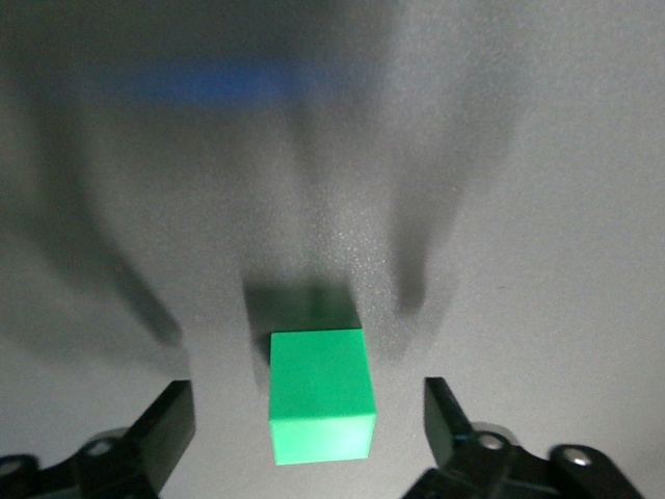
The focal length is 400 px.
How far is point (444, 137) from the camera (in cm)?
9.9
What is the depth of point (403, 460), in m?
0.233
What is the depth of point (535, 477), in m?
0.099
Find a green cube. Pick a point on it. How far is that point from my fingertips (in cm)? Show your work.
Where the fingertips would meet: pixel (310, 406), depth ≈ 16.4 cm
Green cube: pixel (322, 394), depth ≈ 13.3 cm
Forward = object depth − fingertip depth = 13.3 − 16.4 = -3.1 cm
Right of the fingertips ≈ 0.6 cm
Down from the fingertips ≈ -1.6 cm
Straight-line distance = √(forward² + right² + down²) = √((-3.1)² + 0.6² + (-1.6)²) = 3.5 cm
